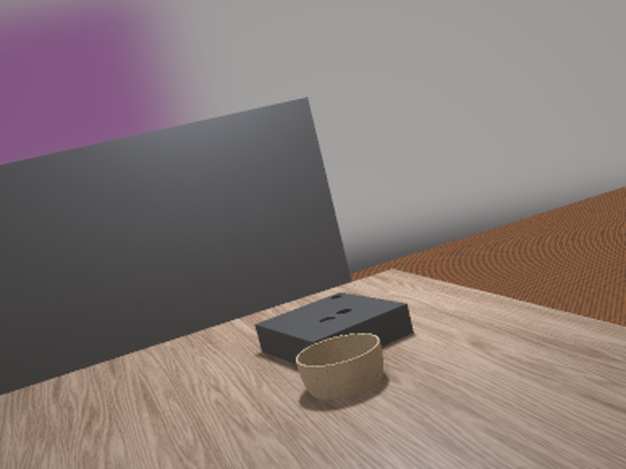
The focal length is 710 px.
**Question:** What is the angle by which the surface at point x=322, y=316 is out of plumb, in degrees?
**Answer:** 89

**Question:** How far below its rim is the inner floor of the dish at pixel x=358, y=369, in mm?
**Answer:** 33

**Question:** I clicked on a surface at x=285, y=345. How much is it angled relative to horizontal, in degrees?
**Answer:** 90

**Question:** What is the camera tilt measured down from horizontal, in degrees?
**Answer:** 8

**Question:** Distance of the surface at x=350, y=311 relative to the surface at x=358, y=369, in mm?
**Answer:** 181

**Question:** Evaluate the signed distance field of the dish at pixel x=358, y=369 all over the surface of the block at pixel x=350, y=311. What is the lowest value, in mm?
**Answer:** 9

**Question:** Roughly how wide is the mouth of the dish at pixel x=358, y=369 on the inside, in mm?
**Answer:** 81

